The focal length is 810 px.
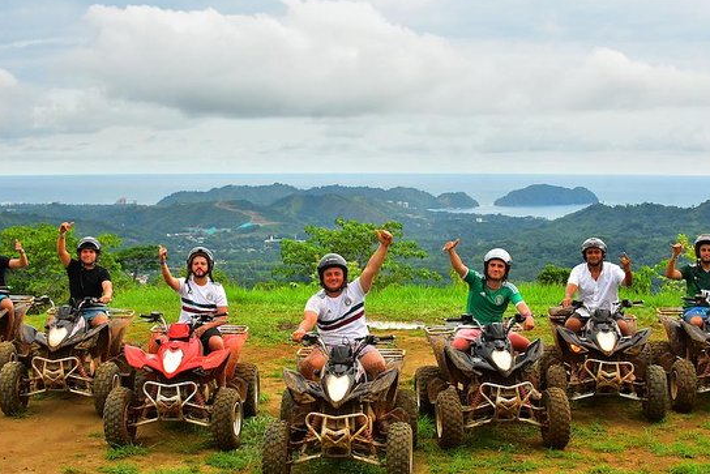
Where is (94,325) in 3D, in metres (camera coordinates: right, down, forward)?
(-3.35, 1.14, 10.40)

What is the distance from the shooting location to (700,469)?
771 cm

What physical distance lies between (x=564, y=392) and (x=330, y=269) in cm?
297

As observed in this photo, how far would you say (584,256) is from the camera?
1080 cm

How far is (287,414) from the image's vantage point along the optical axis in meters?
7.98

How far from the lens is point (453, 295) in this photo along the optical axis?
20694 mm

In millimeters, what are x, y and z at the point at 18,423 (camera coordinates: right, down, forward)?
(-4004, 2225, 9608)

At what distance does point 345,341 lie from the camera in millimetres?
8512

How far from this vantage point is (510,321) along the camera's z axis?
28.9ft

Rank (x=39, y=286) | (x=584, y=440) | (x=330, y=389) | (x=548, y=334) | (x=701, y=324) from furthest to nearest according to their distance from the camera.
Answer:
(x=39, y=286)
(x=548, y=334)
(x=701, y=324)
(x=584, y=440)
(x=330, y=389)

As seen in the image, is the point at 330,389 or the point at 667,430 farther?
the point at 667,430

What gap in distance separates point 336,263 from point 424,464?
226 centimetres

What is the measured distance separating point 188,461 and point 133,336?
7620mm

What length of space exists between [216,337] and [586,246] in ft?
16.3

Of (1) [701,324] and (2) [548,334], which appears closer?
(1) [701,324]

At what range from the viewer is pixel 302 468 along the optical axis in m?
7.91

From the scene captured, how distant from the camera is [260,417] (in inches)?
385

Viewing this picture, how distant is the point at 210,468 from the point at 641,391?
5194mm

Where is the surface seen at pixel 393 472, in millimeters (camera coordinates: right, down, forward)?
(340, 2075, 7073)

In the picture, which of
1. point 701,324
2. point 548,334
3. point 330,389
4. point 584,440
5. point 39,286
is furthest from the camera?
point 39,286

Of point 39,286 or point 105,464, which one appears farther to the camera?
point 39,286

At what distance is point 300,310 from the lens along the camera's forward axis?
61.1ft

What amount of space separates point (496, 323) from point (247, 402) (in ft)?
10.5
